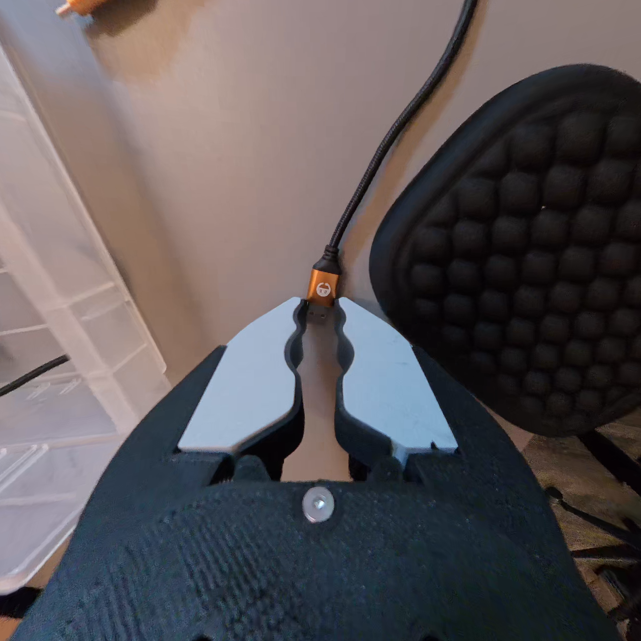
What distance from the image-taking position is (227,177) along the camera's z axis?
126mm

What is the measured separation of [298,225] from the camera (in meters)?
0.13

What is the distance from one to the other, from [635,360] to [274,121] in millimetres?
210

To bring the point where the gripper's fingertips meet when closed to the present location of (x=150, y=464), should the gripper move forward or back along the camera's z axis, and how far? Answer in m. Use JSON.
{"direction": "back", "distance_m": 0.085}

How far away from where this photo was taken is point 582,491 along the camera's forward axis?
49.22 inches

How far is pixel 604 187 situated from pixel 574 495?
1.81 metres

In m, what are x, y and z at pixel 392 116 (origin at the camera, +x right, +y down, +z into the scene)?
(0.030, -0.086, 0.113)

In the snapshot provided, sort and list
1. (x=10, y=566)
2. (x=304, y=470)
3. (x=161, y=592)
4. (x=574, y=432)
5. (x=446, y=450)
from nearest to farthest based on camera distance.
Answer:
(x=161, y=592) < (x=446, y=450) < (x=10, y=566) < (x=574, y=432) < (x=304, y=470)

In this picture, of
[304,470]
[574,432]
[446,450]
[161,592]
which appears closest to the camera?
[161,592]

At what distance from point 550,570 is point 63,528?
0.14 meters

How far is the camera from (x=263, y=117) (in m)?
0.12

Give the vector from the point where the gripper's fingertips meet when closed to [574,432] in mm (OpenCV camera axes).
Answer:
(149, 75, 13)

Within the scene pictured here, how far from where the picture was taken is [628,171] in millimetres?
102

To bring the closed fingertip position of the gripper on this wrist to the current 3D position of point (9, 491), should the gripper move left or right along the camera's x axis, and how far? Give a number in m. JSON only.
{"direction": "left", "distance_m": 0.128}

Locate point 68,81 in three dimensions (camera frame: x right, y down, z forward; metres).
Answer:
(-0.105, -0.099, 0.112)

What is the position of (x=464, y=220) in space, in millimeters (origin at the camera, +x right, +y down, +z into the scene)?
(60, -42, 112)

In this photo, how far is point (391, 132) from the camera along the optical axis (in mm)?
112

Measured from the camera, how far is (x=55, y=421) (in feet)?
0.47

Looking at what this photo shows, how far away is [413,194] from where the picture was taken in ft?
0.38

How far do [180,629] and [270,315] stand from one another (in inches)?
3.38

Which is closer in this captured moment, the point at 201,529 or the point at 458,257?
the point at 201,529

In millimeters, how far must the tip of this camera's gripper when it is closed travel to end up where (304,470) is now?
142

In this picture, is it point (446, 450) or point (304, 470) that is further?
point (304, 470)

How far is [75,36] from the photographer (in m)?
0.11

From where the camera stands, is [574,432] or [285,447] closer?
[285,447]

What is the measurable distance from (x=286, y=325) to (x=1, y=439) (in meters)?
0.17

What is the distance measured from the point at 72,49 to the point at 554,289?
227 millimetres
